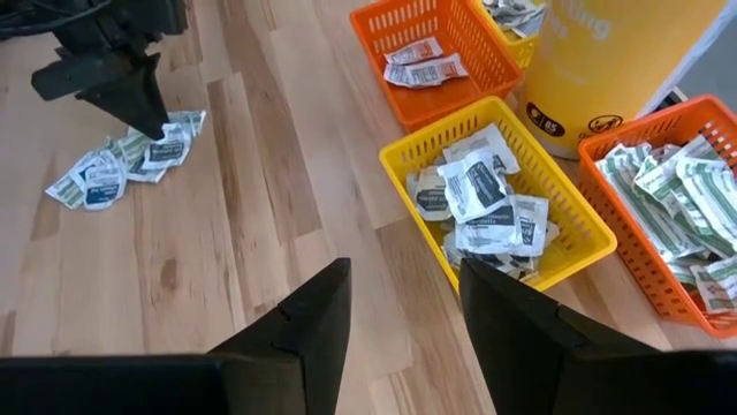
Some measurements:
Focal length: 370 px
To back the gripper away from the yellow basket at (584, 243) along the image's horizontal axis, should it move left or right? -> Left
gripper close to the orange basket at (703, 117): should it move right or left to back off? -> Left
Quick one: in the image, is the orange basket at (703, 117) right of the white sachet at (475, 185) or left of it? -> Right
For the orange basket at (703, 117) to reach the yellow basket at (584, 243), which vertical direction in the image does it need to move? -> Down
